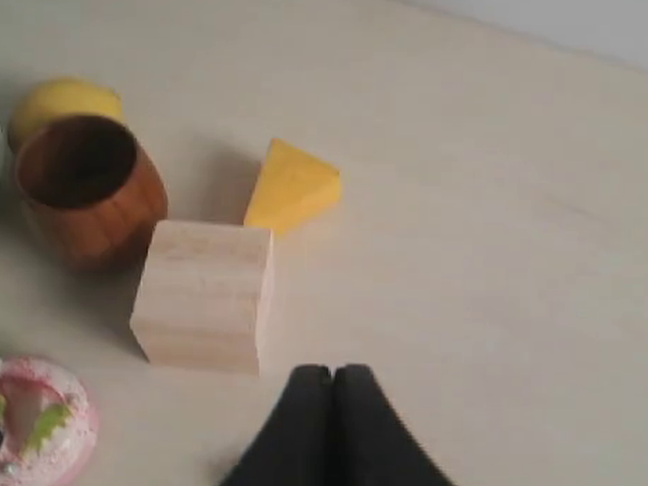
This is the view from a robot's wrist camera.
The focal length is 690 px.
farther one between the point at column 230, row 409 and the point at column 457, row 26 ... the point at column 457, row 26
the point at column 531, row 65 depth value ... 20 inches
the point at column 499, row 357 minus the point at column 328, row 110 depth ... -4 inches
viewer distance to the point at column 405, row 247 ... 17 inches
